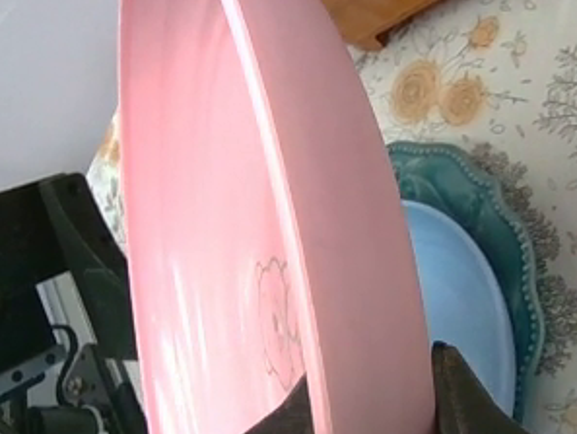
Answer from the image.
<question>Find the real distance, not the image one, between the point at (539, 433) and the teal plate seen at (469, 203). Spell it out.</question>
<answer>eleven centimetres</answer>
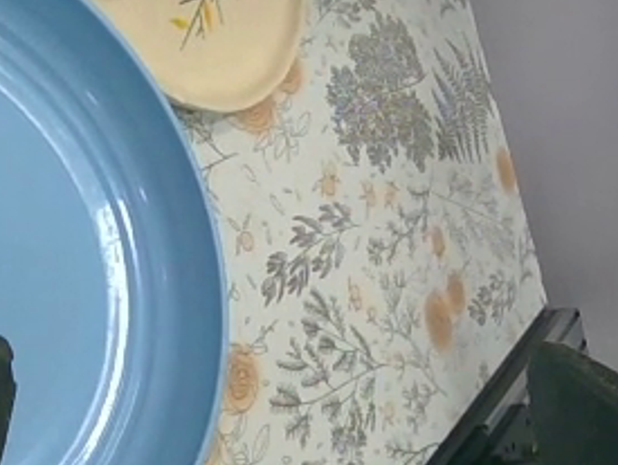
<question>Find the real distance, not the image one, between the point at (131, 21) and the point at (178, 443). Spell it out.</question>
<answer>seventeen centimetres</answer>
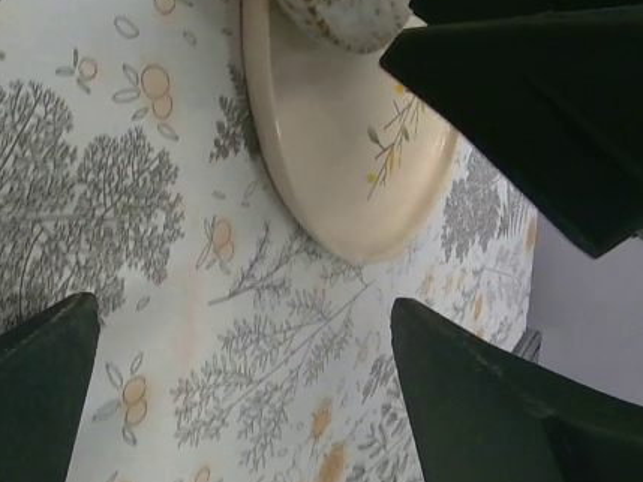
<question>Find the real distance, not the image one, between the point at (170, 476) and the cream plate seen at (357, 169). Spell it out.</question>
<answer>fifteen centimetres</answer>
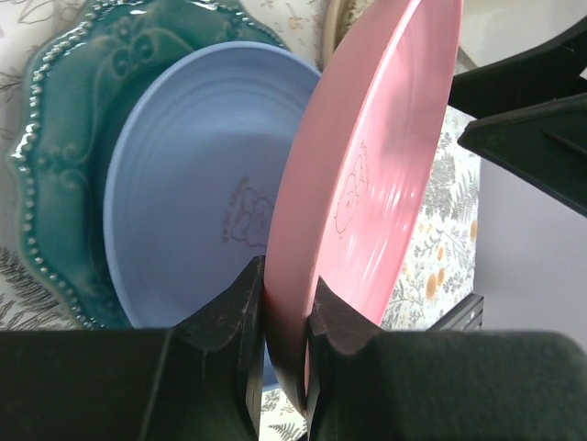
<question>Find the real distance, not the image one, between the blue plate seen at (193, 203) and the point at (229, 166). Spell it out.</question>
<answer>three centimetres</answer>
